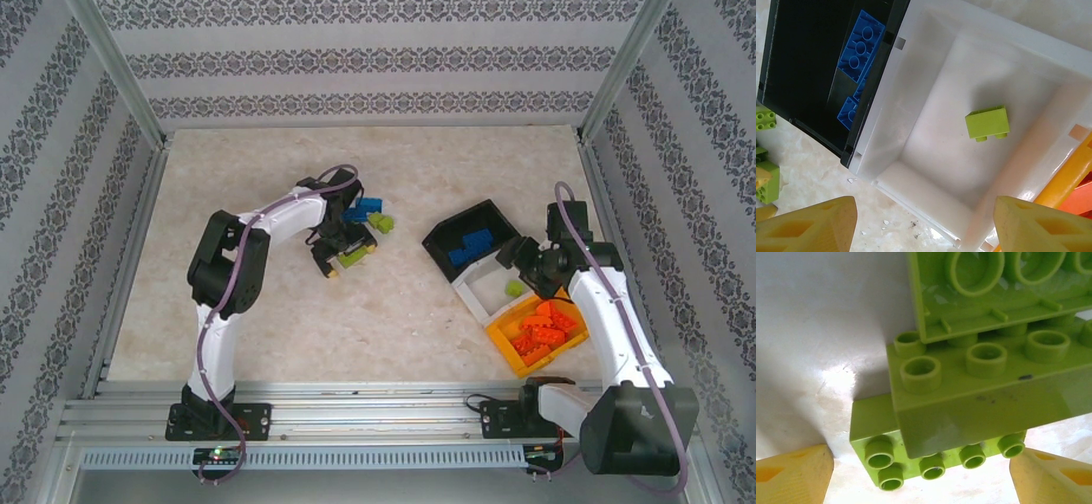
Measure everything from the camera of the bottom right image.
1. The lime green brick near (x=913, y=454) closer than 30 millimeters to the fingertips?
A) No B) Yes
A)
